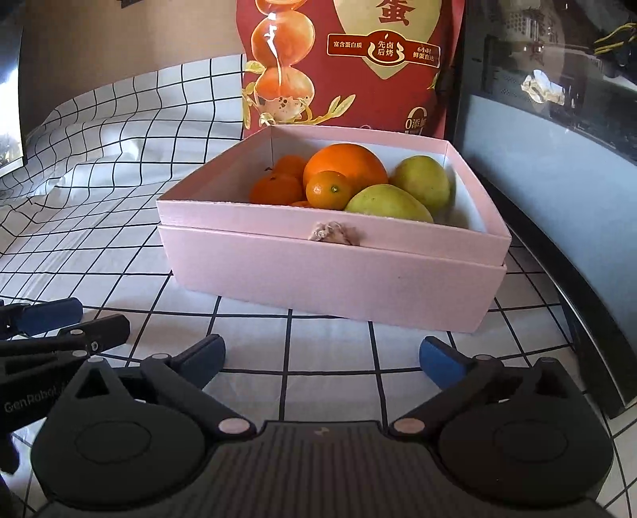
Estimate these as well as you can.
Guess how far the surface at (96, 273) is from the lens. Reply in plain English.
From the lens, the surface at (96, 273) is about 201 millimetres away.
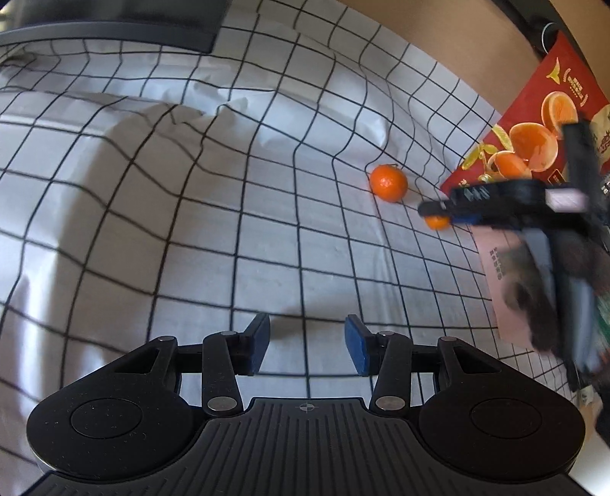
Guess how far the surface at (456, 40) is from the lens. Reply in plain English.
From the lens, the surface at (456, 40) is about 262 millimetres away.
